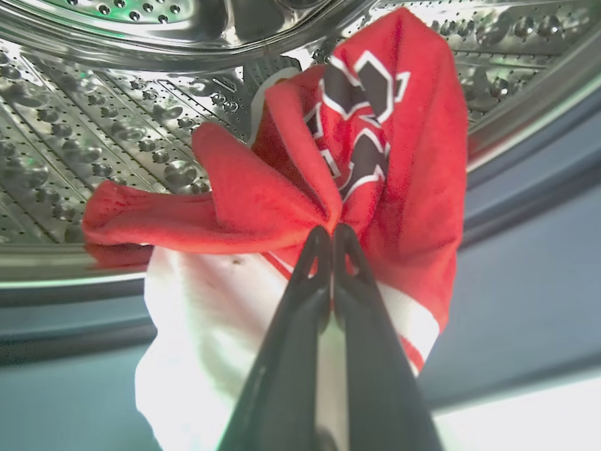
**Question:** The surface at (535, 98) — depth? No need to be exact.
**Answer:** Roughly 5 inches from the viewpoint.

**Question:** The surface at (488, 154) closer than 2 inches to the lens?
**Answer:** No

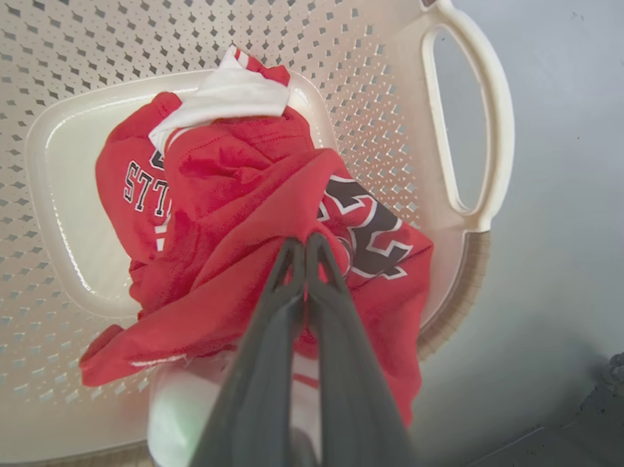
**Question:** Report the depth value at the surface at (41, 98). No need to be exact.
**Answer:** It's 9 inches away.

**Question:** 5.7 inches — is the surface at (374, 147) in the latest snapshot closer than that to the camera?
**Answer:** No

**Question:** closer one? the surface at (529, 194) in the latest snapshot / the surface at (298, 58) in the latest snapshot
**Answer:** Should be the surface at (298, 58) in the latest snapshot.

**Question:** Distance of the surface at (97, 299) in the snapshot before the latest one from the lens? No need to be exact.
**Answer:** The camera is 6 inches from the surface at (97, 299) in the snapshot before the latest one.

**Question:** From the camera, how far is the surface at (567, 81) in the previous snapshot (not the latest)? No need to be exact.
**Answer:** I'd estimate 5 inches.

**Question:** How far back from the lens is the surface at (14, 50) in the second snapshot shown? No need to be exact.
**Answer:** About 7 inches.

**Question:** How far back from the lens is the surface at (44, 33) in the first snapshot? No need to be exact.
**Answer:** About 11 inches.

